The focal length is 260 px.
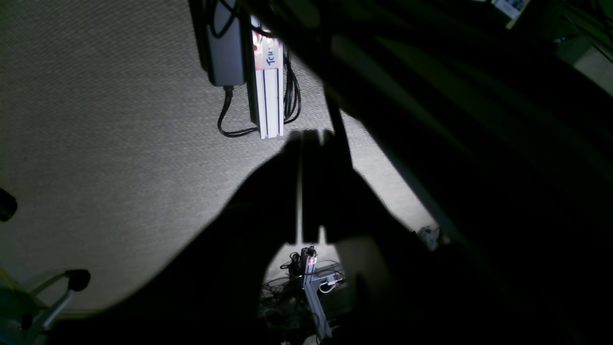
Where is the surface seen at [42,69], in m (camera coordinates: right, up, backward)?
(-0.527, 0.208, -0.498)

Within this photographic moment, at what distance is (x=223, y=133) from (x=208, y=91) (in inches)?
5.03

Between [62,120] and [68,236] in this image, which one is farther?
[68,236]

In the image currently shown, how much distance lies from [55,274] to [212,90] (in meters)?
0.883

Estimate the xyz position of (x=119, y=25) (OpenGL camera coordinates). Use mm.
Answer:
(-370, 288, -493)

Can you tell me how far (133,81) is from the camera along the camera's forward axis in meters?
0.564

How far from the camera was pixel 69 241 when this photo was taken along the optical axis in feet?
2.634

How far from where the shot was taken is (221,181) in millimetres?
836

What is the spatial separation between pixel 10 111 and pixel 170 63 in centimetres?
33.8

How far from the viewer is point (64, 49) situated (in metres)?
0.489

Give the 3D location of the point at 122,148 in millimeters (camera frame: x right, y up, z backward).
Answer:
(-481, 68, -656)

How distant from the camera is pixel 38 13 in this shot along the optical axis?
0.444 metres

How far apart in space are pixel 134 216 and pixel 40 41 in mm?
517

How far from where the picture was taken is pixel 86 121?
58.8 cm

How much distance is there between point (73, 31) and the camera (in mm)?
477

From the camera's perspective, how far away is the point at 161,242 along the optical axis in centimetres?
94.4

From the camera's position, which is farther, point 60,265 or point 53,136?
point 60,265

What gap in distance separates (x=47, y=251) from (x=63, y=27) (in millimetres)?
719

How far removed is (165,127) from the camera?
0.656 meters

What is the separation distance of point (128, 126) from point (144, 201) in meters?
0.266

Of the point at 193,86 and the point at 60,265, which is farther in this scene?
the point at 60,265
